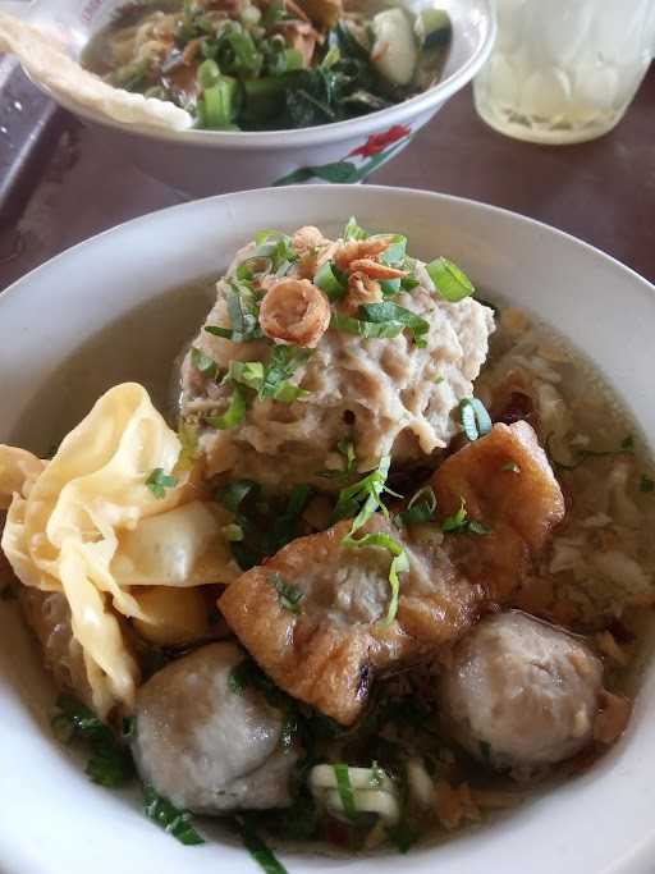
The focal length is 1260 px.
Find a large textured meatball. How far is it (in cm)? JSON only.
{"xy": [326, 364], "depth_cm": 28.4}
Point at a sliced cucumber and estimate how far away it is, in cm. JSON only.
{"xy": [394, 46], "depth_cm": 40.6}
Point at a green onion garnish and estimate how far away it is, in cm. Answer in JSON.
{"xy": [395, 316], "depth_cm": 28.6}
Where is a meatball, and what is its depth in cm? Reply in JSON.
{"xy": [210, 737], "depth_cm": 25.9}
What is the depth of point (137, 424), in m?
0.291
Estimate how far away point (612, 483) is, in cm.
30.4
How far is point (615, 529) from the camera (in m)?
0.303
